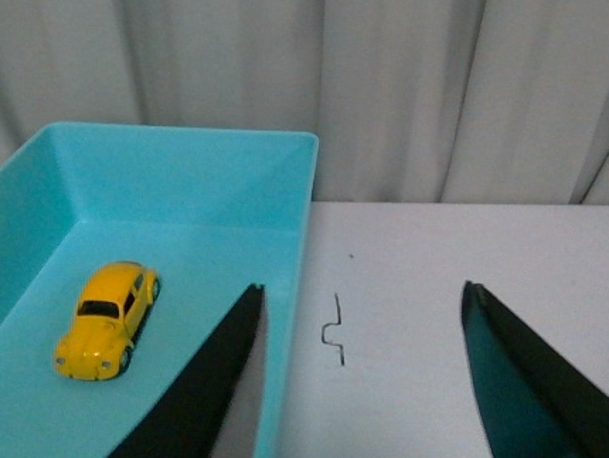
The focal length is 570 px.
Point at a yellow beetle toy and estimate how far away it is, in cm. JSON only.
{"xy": [108, 319], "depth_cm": 38.4}
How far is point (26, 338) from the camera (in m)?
0.414
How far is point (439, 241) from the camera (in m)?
0.526
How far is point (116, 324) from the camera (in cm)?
38.3
